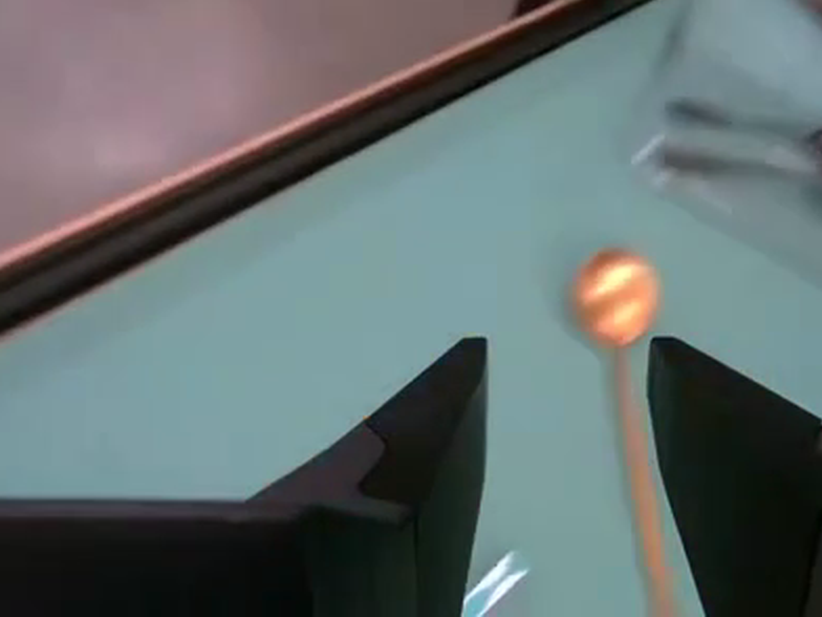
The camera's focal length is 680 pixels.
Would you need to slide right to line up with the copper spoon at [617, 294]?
Yes.
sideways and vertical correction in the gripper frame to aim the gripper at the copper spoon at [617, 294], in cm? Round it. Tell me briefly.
Shift 5 cm to the right and 10 cm down.
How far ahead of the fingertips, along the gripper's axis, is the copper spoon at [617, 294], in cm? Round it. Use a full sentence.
Projected onto the approach axis, the distance from the fingertips to the copper spoon at [617, 294] comes to 25 cm.
